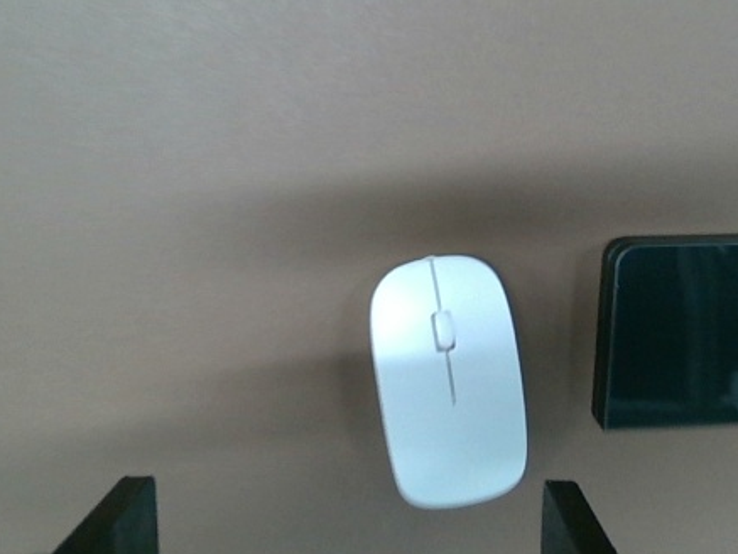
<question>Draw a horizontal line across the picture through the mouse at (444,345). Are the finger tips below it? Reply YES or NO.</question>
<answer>YES</answer>
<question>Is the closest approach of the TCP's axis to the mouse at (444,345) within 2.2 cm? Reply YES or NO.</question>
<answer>NO</answer>
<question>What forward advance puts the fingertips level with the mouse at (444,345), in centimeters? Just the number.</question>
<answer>9.9</answer>
